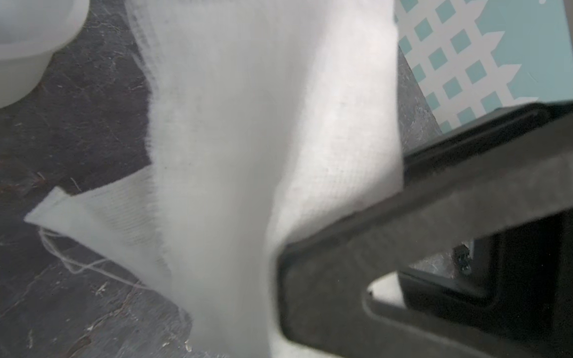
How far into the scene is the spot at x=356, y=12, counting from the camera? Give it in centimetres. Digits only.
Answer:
6.6
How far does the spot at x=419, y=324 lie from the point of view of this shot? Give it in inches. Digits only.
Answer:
2.3
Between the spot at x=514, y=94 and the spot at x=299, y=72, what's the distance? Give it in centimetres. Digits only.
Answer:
61.3
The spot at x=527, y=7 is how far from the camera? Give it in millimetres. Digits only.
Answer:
486
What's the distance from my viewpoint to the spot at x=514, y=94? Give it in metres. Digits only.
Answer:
0.522
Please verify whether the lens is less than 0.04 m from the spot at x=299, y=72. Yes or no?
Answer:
no
